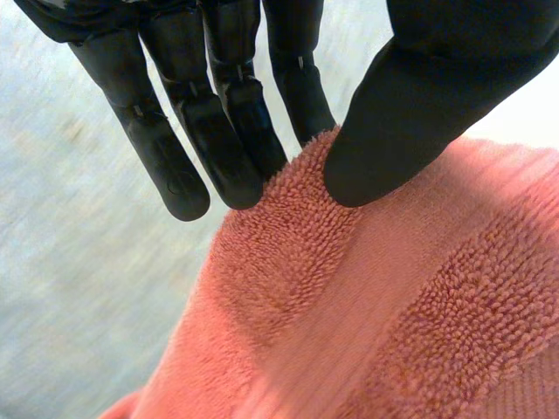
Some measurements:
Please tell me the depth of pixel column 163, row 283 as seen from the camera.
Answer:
49 cm.
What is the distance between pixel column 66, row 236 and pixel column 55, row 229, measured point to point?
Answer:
2 cm.
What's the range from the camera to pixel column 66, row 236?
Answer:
46 cm.
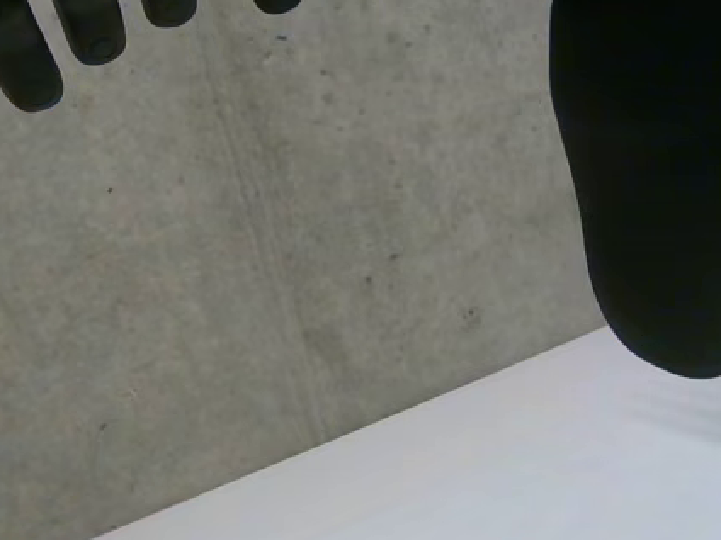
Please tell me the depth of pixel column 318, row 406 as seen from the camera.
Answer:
72 cm.
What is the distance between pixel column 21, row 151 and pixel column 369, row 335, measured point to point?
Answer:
40 cm.
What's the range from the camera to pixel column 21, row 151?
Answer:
59 cm.
